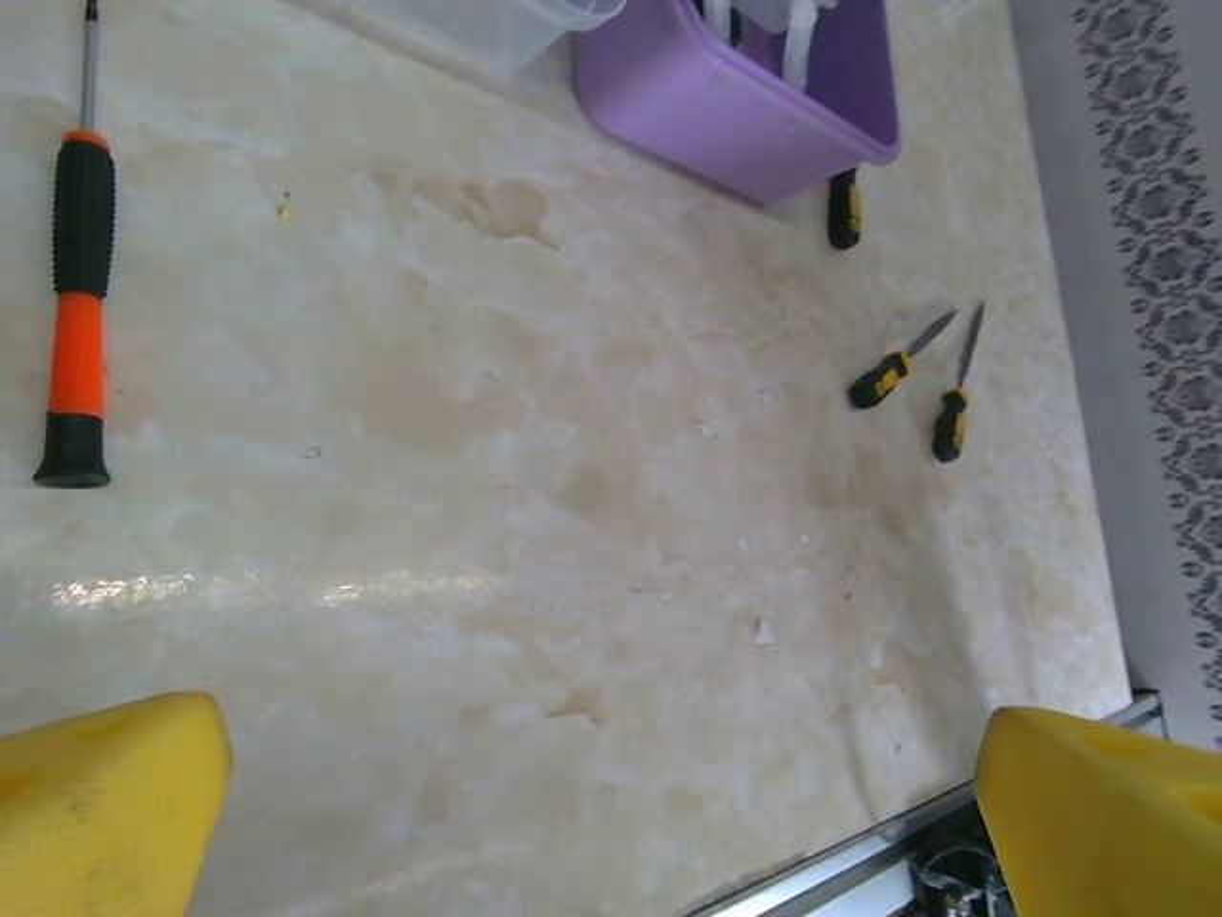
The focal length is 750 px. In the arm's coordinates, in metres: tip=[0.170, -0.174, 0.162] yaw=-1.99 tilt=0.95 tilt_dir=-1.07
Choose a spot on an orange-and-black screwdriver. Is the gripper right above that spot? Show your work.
Orange-and-black screwdriver: pixel (73, 463)
Spot straight below the gripper: (249, 689)
Gap right in the image ≈ -0.050 m
Gap up in the image ≈ 0.054 m
Image right, in the arm's axes = (cos(yaw), sin(yaw)) = (cos(-1.99), sin(-1.99)) = (-0.407, -0.913)
Image up, in the arm's axes = (-sin(yaw), cos(yaw)) = (0.913, -0.407)
Move = gap right * image right + gap up * image up = -0.050 * (-0.407, -0.913) + 0.054 * (0.913, -0.407) = (0.070, 0.024) m
Target = tip + move = (0.170, -0.174) + (0.070, 0.024) = (0.240, -0.150) m
Distance to move = sqrt(0.070^2 + 0.024^2) = 0.074 m
Lined up (within 0.02 m)? 0.074 >= 0.02, so no
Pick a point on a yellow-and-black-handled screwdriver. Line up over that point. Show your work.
Yellow-and-black-handled screwdriver: pixel (951, 419)
Spot straight below the gripper: (249, 689)
Gap right in the image ≈ 0.397 m
Gap up in the image ≈ 0.156 m
Image right, in the arm's axes = (cos(yaw), sin(yaw)) = (cos(-1.99), sin(-1.99)) = (-0.407, -0.913)
Image up, in the arm's axes = (-sin(yaw), cos(yaw)) = (0.913, -0.407)
Move = gap right * image right + gap up * image up = 0.397 * (-0.407, -0.913) + 0.156 * (0.913, -0.407) = (-0.019, -0.426) m
Target = tip + move = (0.170, -0.174) + (-0.019, -0.426) = (0.151, -0.600) m
Distance to move = sqrt((-0.019)^2 + (-0.426)^2) = 0.426 m
Lined up before moving (within 0.02 m)? 0.426 >= 0.02, so no
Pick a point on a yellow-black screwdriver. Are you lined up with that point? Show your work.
Yellow-black screwdriver: pixel (871, 386)
Spot straight below the gripper: (249, 689)
Gap right in the image ≈ 0.304 m
Gap up in the image ≈ 0.156 m
Image right, in the arm's axes = (cos(yaw), sin(yaw)) = (cos(-1.99), sin(-1.99)) = (-0.407, -0.913)
Image up, in the arm's axes = (-sin(yaw), cos(yaw)) = (0.913, -0.407)
Move = gap right * image right + gap up * image up = 0.304 * (-0.407, -0.913) + 0.156 * (0.913, -0.407) = (0.019, -0.341) m
Target = tip + move = (0.170, -0.174) + (0.019, -0.341) = (0.189, -0.515) m
Distance to move = sqrt(0.019^2 + (-0.341)^2) = 0.342 m
Lined up (within 0.02 m)? 0.342 >= 0.02, so no
